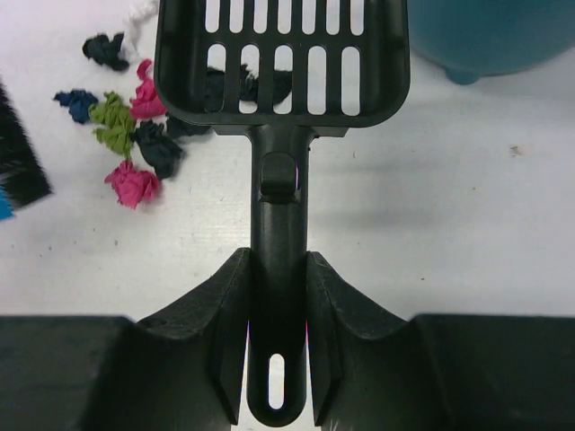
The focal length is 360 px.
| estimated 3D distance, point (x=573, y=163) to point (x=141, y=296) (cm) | 42 |
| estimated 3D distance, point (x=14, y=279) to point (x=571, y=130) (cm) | 57 |
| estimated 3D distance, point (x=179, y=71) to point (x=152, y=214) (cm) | 24 |
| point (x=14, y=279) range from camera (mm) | 374 |
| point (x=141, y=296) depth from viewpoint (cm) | 35 |
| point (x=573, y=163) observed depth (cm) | 31 |
